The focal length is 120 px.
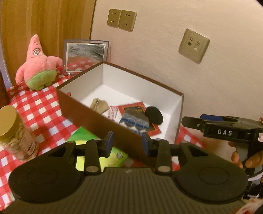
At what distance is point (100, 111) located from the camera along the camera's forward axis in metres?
0.415

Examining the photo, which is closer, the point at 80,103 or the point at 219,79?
the point at 80,103

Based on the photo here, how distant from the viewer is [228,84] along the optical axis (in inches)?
11.18

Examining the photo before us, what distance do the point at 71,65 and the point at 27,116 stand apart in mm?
318

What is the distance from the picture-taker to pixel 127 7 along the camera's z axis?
40.4cm

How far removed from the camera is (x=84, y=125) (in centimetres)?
33.3

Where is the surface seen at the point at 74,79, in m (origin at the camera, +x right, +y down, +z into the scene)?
(-0.174, -0.079, 0.361)

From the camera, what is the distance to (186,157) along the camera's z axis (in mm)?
69

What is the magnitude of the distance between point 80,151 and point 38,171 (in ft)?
0.135

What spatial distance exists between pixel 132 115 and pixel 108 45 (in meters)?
0.359

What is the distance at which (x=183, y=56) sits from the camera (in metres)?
0.358

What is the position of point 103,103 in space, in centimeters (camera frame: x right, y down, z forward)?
(-8.9, 0.0, 43.7)

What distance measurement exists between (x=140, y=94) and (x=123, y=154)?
292 mm

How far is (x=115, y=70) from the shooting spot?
0.479 meters

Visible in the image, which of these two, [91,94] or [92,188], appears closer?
[92,188]

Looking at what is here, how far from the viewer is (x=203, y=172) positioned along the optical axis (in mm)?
51

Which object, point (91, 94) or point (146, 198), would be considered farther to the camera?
point (91, 94)

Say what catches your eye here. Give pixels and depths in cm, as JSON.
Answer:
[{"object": "brown box", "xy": [92, 113], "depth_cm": 27.7}, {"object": "pink starfish plush", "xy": [38, 65], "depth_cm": 37.5}, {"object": "checked bench", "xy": [41, 107], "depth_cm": 37.9}]
